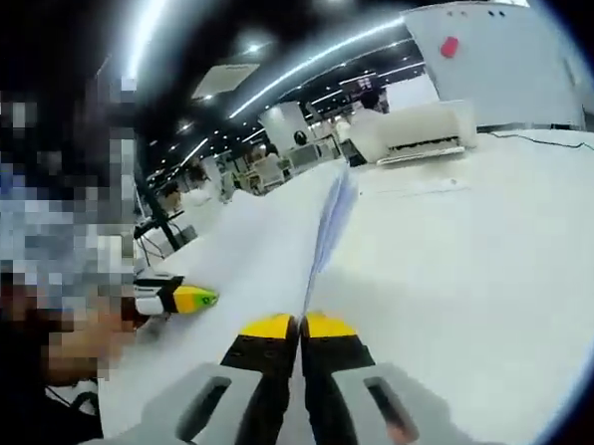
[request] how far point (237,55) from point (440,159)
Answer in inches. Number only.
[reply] 126.9
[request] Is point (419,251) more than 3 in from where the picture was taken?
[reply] Yep
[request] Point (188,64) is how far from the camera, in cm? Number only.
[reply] 189.6
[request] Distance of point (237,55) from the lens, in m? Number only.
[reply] 2.267
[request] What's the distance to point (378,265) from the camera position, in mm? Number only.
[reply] 230
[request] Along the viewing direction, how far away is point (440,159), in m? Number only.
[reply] 0.393
